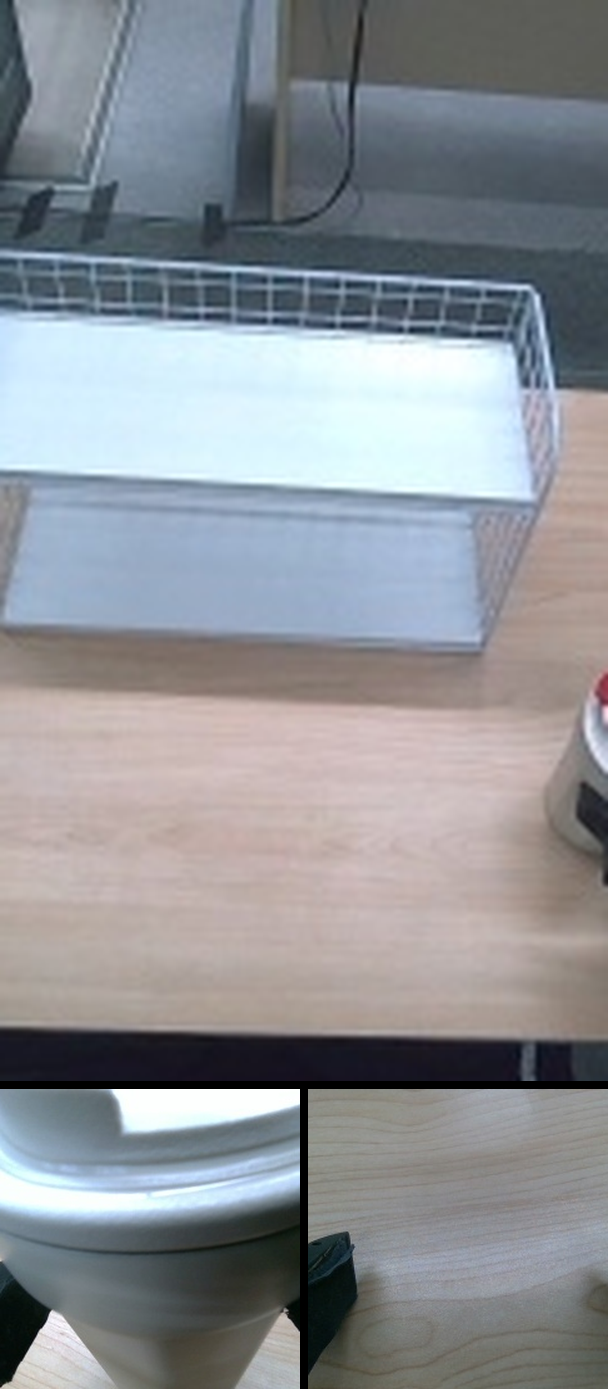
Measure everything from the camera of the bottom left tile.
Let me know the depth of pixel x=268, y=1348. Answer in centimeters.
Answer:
15.4cm
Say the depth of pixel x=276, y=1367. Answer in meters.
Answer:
0.146m
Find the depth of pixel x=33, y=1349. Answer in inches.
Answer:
6.7in
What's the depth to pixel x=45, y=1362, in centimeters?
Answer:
16.3cm
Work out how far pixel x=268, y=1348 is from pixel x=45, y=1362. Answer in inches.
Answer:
5.2in
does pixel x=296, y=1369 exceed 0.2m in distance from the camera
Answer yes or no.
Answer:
No
